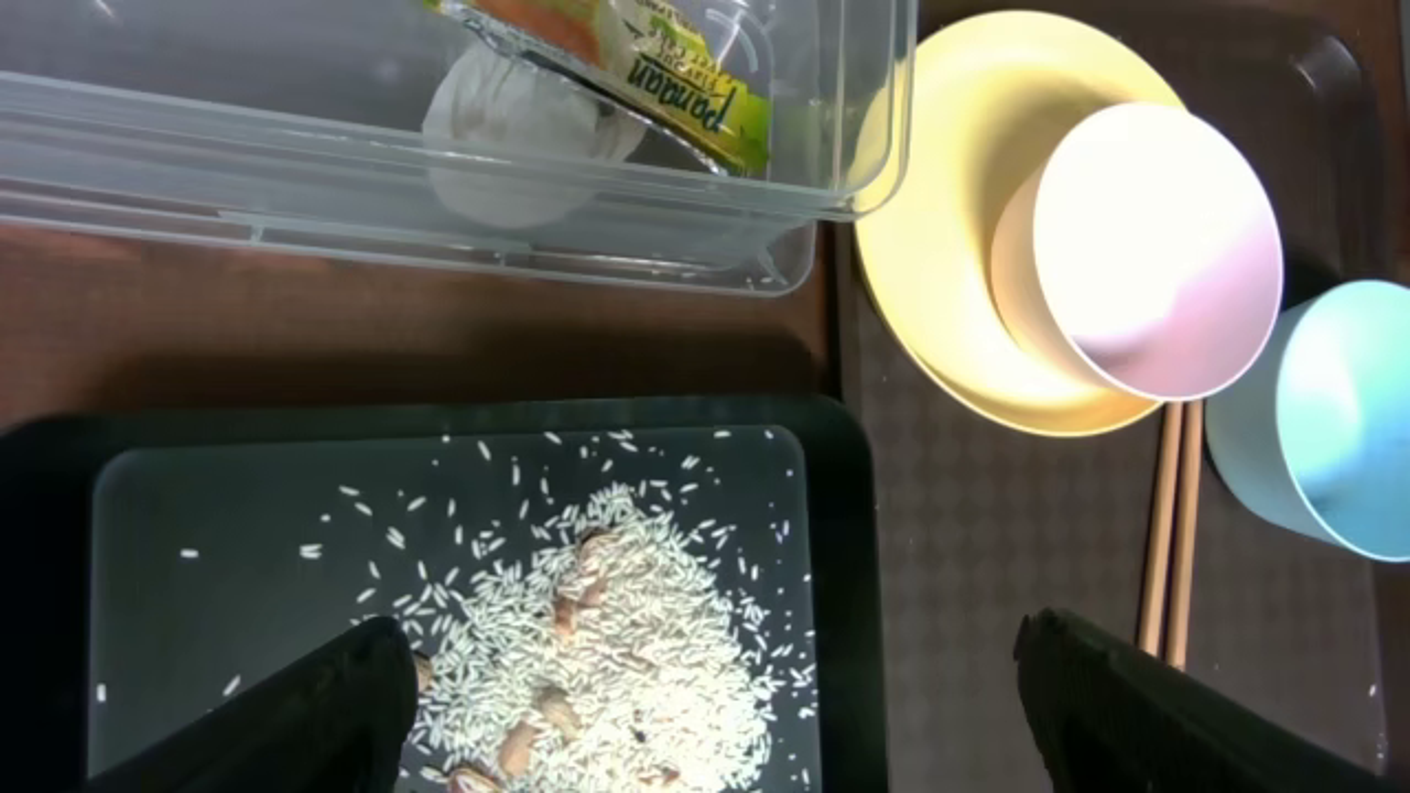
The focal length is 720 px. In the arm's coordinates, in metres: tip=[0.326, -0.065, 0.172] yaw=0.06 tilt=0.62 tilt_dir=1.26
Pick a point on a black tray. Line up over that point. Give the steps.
Black tray: pixel (67, 452)
Where the gripper would land: (587, 539)
Gap right in the image ≈ -0.162 m
Gap up in the image ≈ 0.028 m
Image right, in the arm's axes = (cos(yaw), sin(yaw)) = (cos(0.06), sin(0.06)) = (0.998, 0.060)
Image up, in the arm's axes = (-sin(yaw), cos(yaw)) = (-0.060, 0.998)
Move = gap right * image right + gap up * image up = -0.162 * (0.998, 0.060) + 0.028 * (-0.060, 0.998) = (-0.163, 0.018) m
New position = tip + move = (0.326, -0.065) + (-0.163, 0.018) = (0.163, -0.047) m
Distance to move = sqrt((-0.163)^2 + 0.018^2) = 0.164 m
Lined up to begin with (within 0.02 m)? 0.164 >= 0.02, so no
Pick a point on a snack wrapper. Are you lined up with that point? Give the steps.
Snack wrapper: pixel (624, 45)
Where the gripper would land: (587, 539)
Gap right in the image ≈ 0.005 m
Gap up in the image ≈ 0.181 m
Image right, in the arm's axes = (cos(yaw), sin(yaw)) = (cos(0.06), sin(0.06)) = (0.998, 0.060)
Image up, in the arm's axes = (-sin(yaw), cos(yaw)) = (-0.060, 0.998)
Move = gap right * image right + gap up * image up = 0.005 * (0.998, 0.060) + 0.181 * (-0.060, 0.998) = (-0.006, 0.181) m
New position = tip + move = (0.326, -0.065) + (-0.006, 0.181) = (0.320, 0.116) m
Distance to move = sqrt((-0.006)^2 + 0.181^2) = 0.181 m
Lined up (within 0.02 m)? 0.181 >= 0.02, so no
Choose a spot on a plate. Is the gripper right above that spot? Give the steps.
Plate: pixel (1021, 69)
Where the gripper would land: (587, 539)
Gap right in the image ≈ 0.184 m
Gap up in the image ≈ 0.206 m
Image right, in the arm's axes = (cos(yaw), sin(yaw)) = (cos(0.06), sin(0.06)) = (0.998, 0.060)
Image up, in the arm's axes = (-sin(yaw), cos(yaw)) = (-0.060, 0.998)
Move = gap right * image right + gap up * image up = 0.184 * (0.998, 0.060) + 0.206 * (-0.060, 0.998) = (0.171, 0.217) m
New position = tip + move = (0.326, -0.065) + (0.171, 0.217) = (0.497, 0.152) m
Distance to move = sqrt(0.171^2 + 0.217^2) = 0.276 m
Lined up (within 0.02 m)? 0.276 >= 0.02, so no
